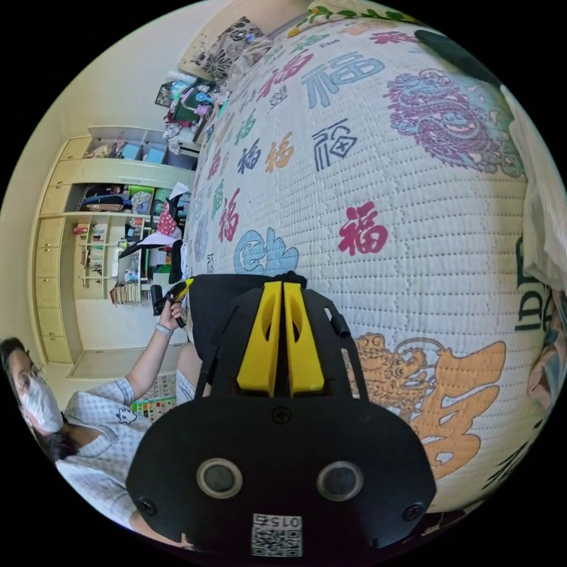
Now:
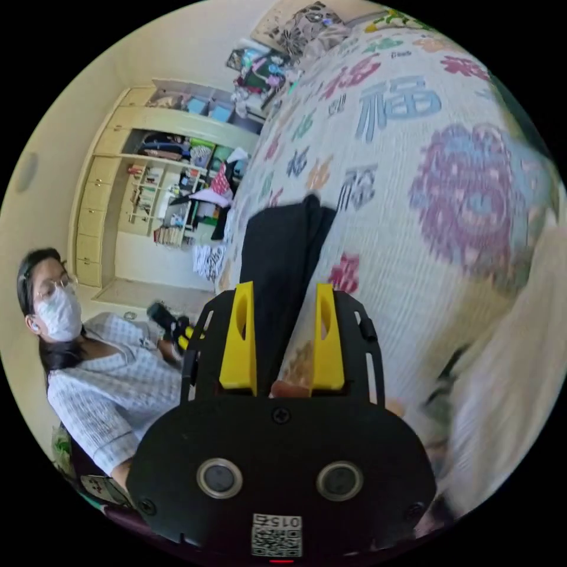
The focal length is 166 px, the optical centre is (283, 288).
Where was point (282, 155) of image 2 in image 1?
[228, 161]
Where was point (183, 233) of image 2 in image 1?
[140, 287]
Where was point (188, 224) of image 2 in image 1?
[142, 277]
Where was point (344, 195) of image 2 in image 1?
[320, 154]
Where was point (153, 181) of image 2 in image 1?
[100, 238]
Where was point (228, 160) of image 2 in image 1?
[171, 197]
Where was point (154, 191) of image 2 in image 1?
[102, 248]
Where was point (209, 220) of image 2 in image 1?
[163, 268]
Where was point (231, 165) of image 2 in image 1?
[174, 201]
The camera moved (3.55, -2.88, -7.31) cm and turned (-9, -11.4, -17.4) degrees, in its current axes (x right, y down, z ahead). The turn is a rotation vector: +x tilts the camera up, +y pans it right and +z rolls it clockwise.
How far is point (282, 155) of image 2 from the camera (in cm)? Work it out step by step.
Match in image 1: (228, 161)
Lens distortion: too large to triangulate
Depth ~ 37.9 cm
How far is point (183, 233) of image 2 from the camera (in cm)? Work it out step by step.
Match in image 1: (140, 287)
Lens distortion: too large to triangulate
Depth ~ 200.9 cm
